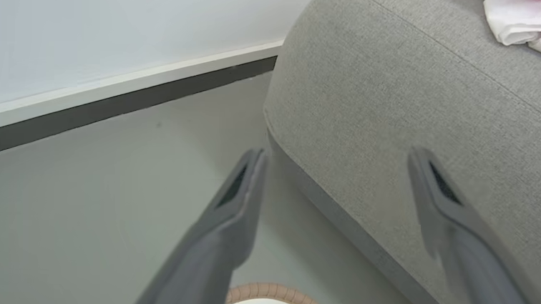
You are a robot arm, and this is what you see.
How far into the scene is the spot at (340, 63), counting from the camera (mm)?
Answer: About 356 mm.
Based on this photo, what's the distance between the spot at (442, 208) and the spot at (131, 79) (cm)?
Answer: About 54.7 cm.
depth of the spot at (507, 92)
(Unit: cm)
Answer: About 27.0 cm.
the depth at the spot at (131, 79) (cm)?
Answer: About 55.1 cm.
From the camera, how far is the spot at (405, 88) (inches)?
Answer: About 12.3 in.
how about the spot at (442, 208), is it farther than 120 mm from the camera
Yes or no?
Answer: No.
